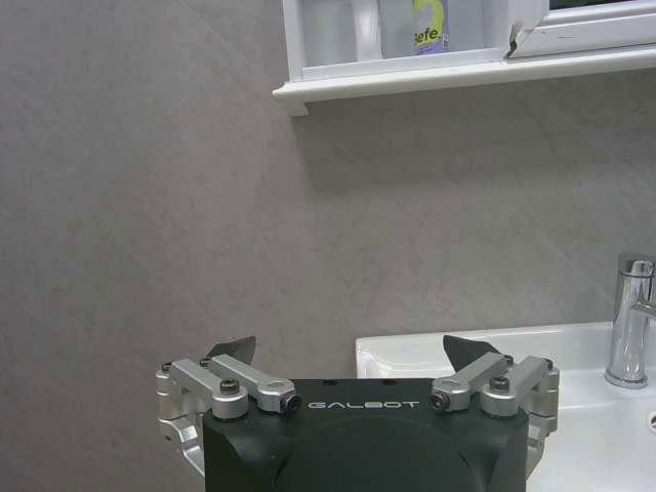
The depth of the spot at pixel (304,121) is 0.634 m.
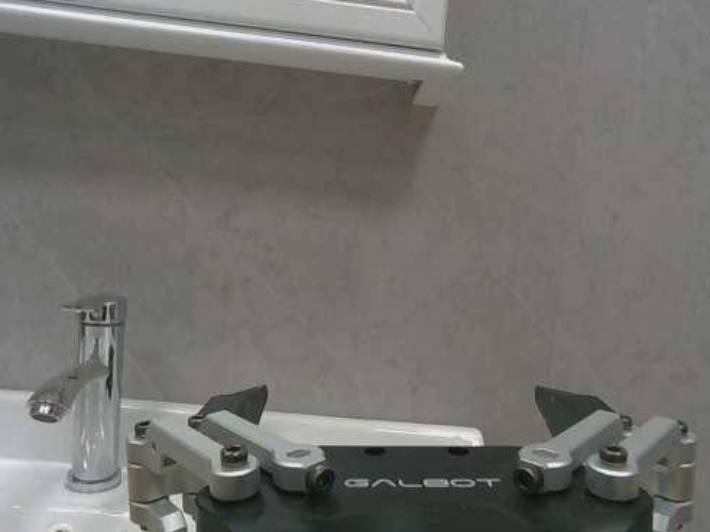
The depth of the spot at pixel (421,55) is 0.533 m.
